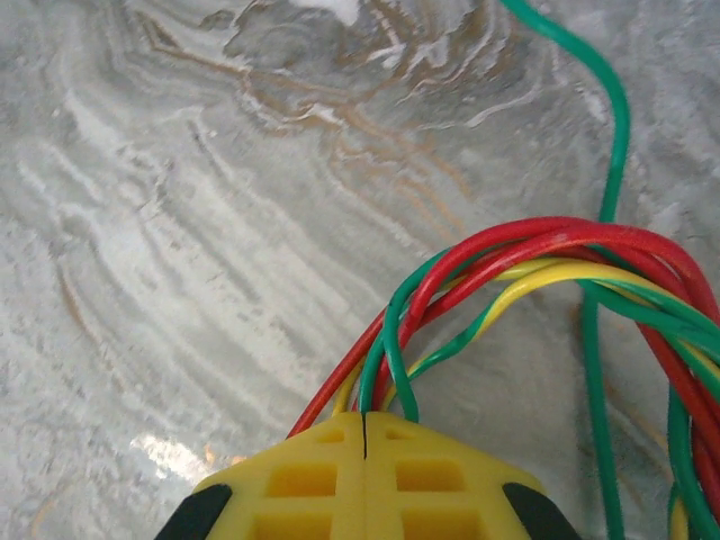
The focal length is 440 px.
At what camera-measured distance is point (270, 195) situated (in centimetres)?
11.5

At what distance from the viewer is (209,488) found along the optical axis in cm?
6.4

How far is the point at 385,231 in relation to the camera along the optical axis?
10.8cm

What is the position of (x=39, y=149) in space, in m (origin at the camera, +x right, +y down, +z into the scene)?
(-0.097, -0.037, 0.131)

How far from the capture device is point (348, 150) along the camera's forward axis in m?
0.11

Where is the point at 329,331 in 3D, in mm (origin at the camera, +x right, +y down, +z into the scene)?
(-8, 15, 107)

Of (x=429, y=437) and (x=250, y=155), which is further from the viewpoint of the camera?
(x=250, y=155)

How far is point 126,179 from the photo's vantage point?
12.3 cm

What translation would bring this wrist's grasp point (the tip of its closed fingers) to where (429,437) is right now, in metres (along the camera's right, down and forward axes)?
(0.011, -0.006, -0.015)

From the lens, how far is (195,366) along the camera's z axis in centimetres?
11.1

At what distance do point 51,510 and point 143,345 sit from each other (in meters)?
0.05

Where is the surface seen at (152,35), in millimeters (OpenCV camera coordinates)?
(-62, -70, 130)

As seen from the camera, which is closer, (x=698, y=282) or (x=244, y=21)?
(x=698, y=282)

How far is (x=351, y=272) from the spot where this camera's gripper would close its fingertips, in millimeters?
38

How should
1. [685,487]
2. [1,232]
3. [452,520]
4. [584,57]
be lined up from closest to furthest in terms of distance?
[452,520]
[685,487]
[584,57]
[1,232]

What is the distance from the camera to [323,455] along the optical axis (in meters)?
0.07

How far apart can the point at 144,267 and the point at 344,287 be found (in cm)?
5.6

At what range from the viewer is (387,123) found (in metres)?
0.11

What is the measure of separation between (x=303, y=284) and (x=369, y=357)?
0.087 ft

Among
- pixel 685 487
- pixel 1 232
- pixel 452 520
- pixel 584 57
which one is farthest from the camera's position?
pixel 1 232

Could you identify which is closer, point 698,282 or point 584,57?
point 698,282

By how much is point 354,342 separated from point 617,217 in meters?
0.07

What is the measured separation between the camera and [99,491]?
11.0 cm

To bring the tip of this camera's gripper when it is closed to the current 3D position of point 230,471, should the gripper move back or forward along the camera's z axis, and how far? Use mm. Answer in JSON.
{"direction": "back", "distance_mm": 24}

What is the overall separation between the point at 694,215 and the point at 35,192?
17.3 centimetres

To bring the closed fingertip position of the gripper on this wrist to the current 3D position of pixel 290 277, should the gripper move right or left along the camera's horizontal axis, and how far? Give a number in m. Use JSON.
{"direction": "left", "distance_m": 0.019}
